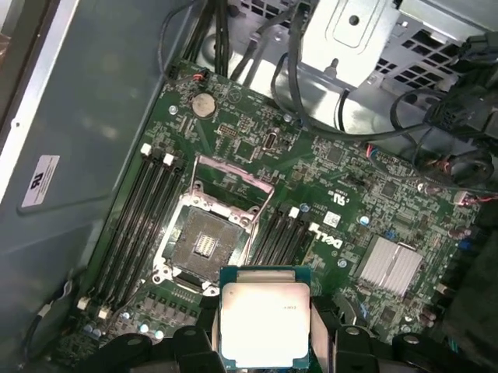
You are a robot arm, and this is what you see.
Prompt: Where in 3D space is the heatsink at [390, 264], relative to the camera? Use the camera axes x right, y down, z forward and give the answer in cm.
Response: [12.6, 6.6, 27.3]

